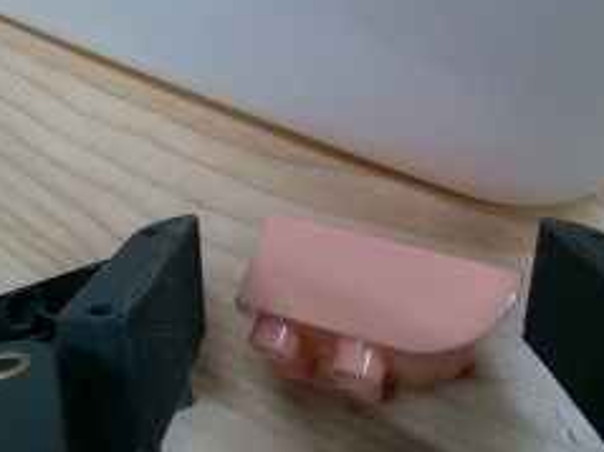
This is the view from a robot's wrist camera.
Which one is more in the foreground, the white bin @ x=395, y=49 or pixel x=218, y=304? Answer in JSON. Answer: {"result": "white bin @ x=395, y=49"}
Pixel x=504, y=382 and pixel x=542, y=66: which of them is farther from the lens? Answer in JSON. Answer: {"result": "pixel x=504, y=382"}
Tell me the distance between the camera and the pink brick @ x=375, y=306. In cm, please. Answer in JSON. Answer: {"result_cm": 8.2}
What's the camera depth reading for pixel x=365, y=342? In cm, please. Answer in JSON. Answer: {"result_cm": 8.1}
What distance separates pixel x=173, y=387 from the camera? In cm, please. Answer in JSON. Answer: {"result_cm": 8.3}
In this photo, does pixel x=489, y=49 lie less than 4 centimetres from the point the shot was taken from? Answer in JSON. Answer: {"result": false}
